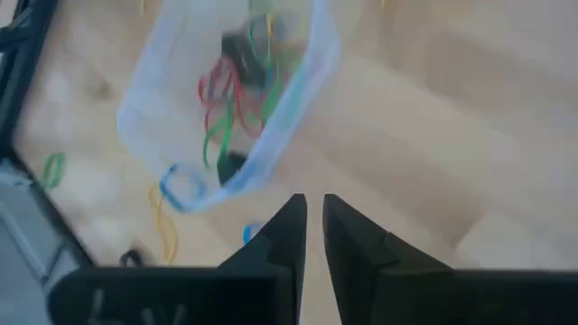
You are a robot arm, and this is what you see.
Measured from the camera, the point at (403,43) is 9.4 inches away.
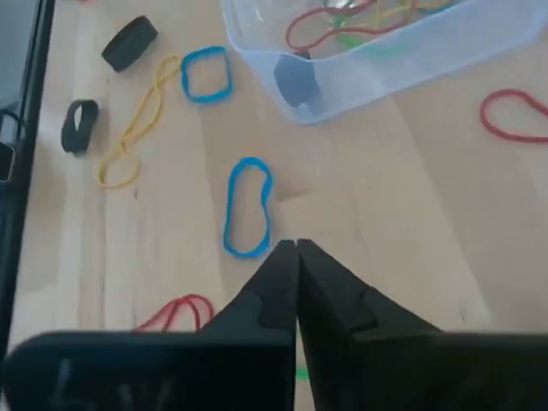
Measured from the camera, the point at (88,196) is 12.1 inches away.
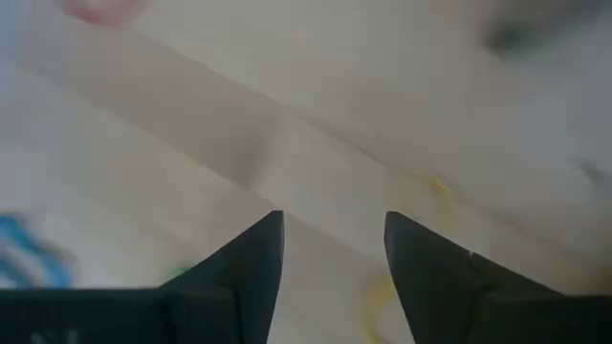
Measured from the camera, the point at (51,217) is 7.4 inches away.
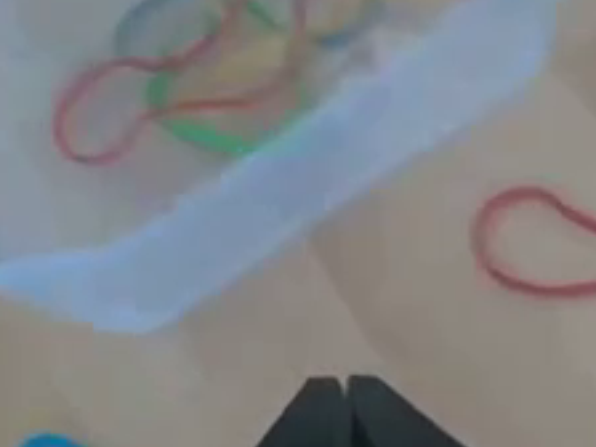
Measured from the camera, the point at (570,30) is 11.0 inches away.
